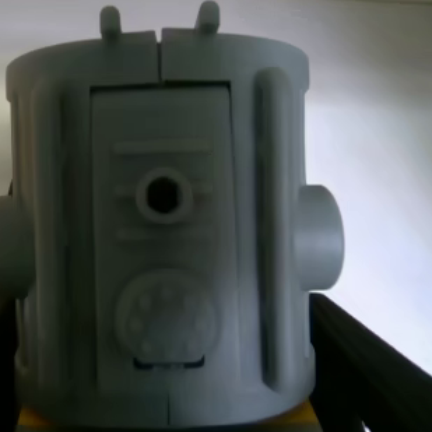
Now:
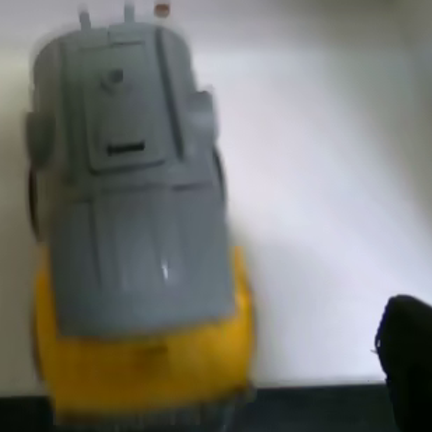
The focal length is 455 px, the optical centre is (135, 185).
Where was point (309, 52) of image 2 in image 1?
[382, 108]
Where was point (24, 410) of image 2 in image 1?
out of view
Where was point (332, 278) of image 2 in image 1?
hidden
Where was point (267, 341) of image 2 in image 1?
out of view
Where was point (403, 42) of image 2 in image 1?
out of view
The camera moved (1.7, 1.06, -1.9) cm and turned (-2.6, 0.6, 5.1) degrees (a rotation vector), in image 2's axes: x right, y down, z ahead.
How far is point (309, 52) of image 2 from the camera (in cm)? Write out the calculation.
In image 1: (382, 108)
Lens distortion: small
With the camera's turn undone = (382, 108) rotated by (2.6, -0.6, -5.1) degrees = (370, 65)
Shift in x = 370 − 309 = 61 px
Pixels from centre = 370 − 135 = 235 px
Depth = (focal length × move right − pixels from centre × move ahead) / shift = (455 × 1.7 − 235 × (-1.9)) / 61 = (773.5 − (-446.5)) / 61 = 1220 / 61 = 20.0 cm
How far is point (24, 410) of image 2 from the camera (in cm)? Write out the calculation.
In image 1: out of view, so can't triangulate
Depth by eye ≈ 14.5 cm
